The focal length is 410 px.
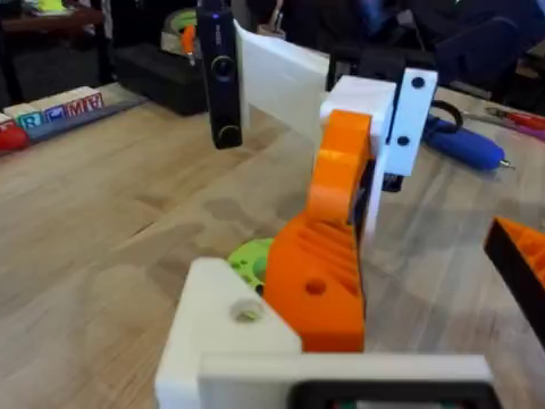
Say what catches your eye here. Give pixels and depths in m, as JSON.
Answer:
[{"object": "holder", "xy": [244, 258], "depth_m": 0.379}]

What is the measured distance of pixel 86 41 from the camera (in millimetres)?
3585

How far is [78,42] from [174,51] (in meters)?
3.426

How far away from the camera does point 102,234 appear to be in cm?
41.9

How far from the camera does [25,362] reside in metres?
0.303

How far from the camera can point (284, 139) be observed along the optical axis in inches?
24.56

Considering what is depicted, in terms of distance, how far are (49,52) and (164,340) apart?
3641mm

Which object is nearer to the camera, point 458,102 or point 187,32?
point 187,32

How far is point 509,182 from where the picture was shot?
58.7 centimetres

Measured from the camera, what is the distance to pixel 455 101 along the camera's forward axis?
839 millimetres

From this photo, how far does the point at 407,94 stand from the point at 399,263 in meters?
0.234

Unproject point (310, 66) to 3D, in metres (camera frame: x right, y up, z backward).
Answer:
(0.026, 0.094, -0.280)

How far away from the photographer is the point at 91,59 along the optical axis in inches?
129.11

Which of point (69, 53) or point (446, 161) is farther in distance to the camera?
point (69, 53)

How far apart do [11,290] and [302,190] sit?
0.312 metres

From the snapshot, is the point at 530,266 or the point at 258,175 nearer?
the point at 530,266

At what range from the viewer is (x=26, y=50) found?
328.8 centimetres

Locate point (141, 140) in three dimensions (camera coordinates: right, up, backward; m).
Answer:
(-0.178, 0.087, -0.578)
